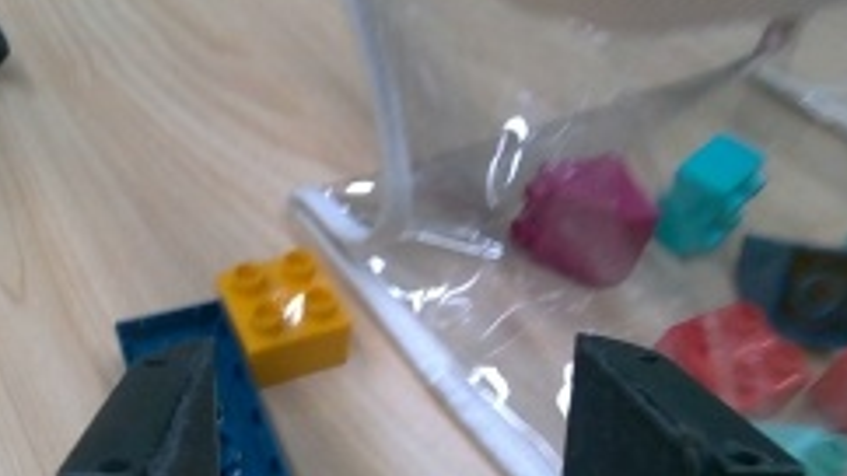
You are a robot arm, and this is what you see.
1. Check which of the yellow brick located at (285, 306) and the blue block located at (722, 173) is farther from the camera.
Probably the blue block.
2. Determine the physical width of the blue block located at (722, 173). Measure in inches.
1.0 in
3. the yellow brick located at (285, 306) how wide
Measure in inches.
About 1.2 in across.
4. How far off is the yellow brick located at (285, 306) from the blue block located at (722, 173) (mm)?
It comes to 158 mm.
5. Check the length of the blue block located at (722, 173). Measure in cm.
Estimated 4.3 cm.
